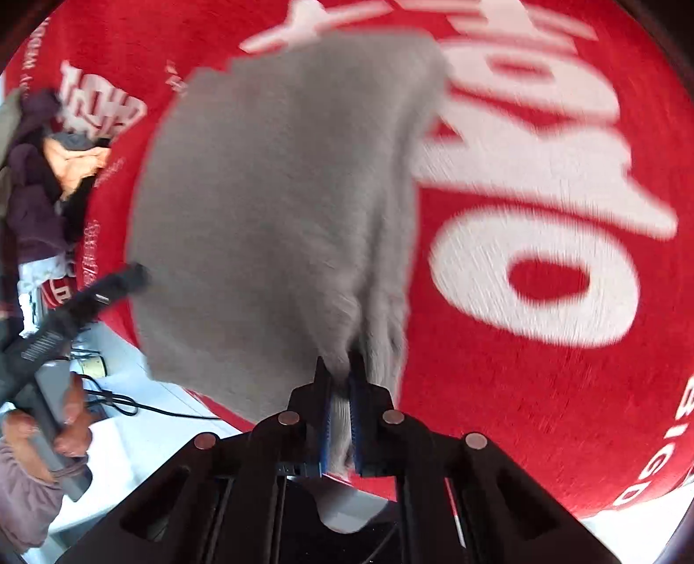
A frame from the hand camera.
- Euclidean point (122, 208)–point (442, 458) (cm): 53.8
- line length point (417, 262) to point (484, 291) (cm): 3.6
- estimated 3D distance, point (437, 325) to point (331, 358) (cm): 5.6
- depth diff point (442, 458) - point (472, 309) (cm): -6.0
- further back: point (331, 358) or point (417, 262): point (417, 262)
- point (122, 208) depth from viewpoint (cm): 34.4
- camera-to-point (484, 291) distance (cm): 11.8
